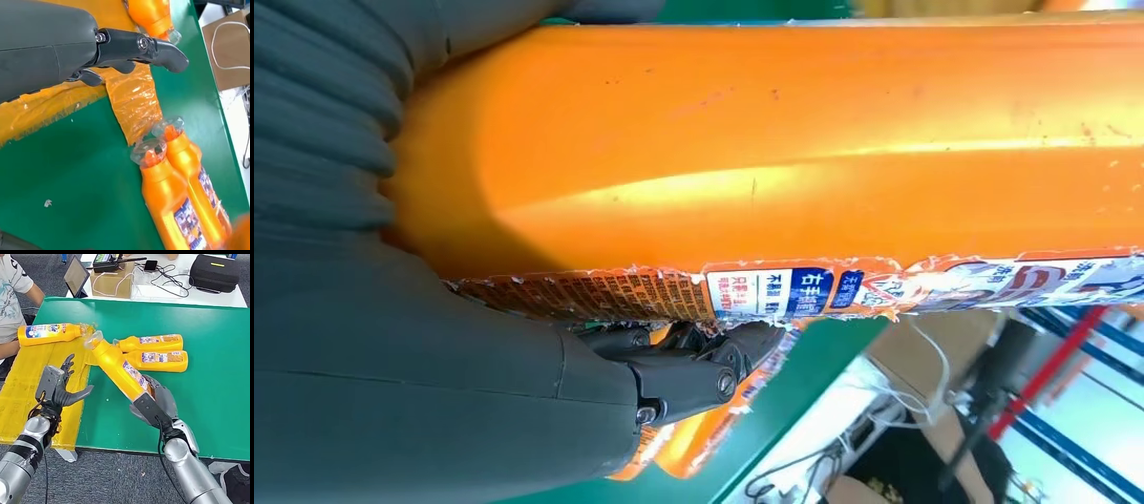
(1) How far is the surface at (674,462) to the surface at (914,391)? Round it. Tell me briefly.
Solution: Best guess: 48 centimetres.
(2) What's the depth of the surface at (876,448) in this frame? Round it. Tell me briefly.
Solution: Maybe 100 centimetres.
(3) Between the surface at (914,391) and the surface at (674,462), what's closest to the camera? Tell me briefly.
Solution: The surface at (674,462) is nearer the lens.
